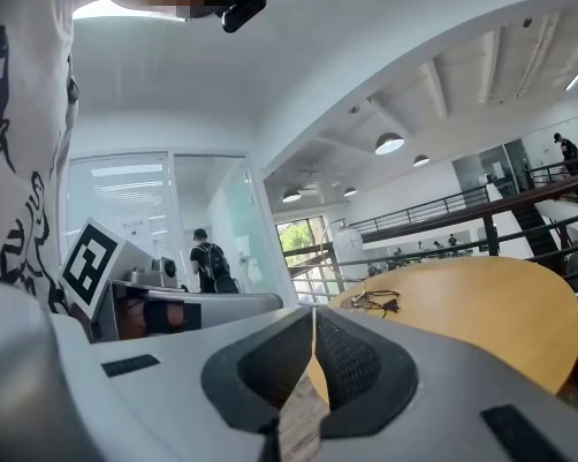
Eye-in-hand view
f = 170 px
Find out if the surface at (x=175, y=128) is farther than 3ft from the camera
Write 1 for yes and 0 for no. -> 1
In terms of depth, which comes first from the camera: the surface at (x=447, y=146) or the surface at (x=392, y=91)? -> The surface at (x=392, y=91)
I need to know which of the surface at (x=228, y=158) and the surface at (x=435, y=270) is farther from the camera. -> The surface at (x=228, y=158)
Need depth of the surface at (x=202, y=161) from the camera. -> 6ft
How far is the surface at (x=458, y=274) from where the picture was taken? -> 2ft
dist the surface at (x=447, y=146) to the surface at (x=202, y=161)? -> 21ft
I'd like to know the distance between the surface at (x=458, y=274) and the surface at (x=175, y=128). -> 9ft
